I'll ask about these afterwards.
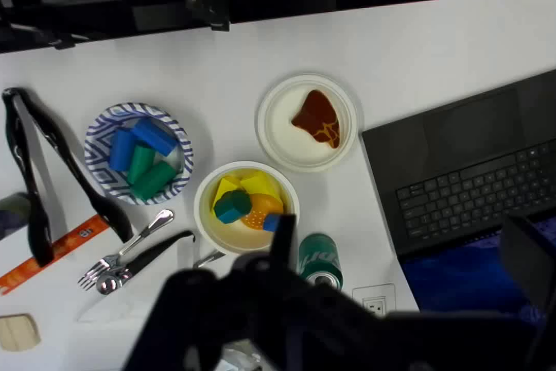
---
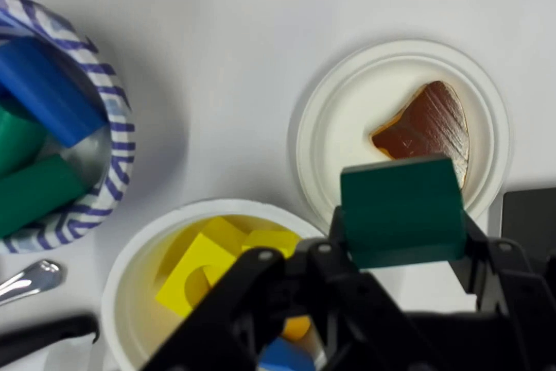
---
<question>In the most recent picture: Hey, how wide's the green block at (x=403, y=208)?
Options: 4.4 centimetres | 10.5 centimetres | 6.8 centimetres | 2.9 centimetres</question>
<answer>4.4 centimetres</answer>
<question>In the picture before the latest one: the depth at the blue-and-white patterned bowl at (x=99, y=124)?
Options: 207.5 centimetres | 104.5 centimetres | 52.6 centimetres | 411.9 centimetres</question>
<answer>52.6 centimetres</answer>
